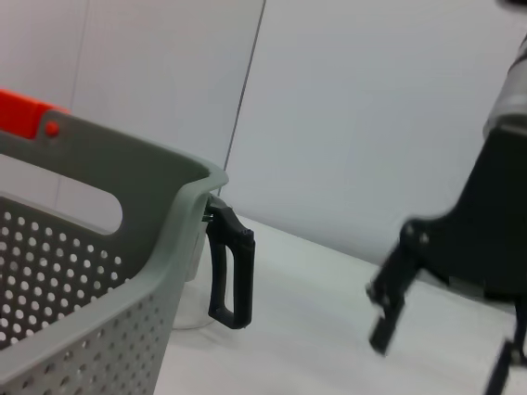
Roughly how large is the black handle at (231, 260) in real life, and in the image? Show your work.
True size ~ 10.8 cm
Endpoints: (230, 208), (233, 329)
Apparent size = sqrt((233 - 230)**2 + (329 - 208)**2) = 121 px
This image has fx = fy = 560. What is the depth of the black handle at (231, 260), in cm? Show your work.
Distance from the camera = focal length * true size / apparent size = 560 * 10.8 / 121 = 50.0 cm
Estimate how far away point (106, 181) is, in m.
0.332
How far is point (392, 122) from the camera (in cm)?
84.3
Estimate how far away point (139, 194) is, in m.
0.325
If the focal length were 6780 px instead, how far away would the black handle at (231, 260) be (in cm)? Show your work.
Distance from the camera = focal length * true size / apparent size = 6780 * 10.8 / 121 = 605.2 cm
